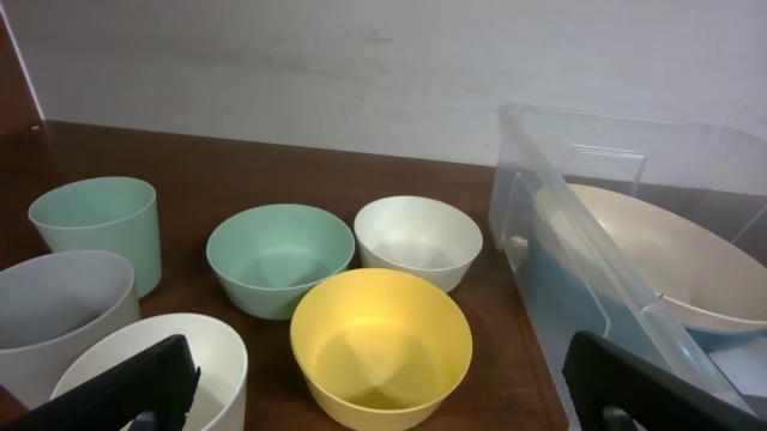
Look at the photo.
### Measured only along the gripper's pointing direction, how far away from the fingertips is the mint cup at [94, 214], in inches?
About 8.2 in.

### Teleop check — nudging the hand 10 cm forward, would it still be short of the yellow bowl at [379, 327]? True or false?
True.

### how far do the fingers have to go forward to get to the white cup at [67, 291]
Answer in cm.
About 12.2 cm.

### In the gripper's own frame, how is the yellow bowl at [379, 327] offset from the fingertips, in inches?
0.2 in left; 5.6 in down; 6.6 in forward.

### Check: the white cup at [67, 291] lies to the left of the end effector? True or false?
True.

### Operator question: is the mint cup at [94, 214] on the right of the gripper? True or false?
False.

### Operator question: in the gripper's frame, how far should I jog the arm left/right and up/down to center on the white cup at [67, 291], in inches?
7.7 in left; 2.9 in down.

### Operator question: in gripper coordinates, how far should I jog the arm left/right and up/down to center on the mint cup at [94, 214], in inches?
9.3 in left; 2.5 in down.

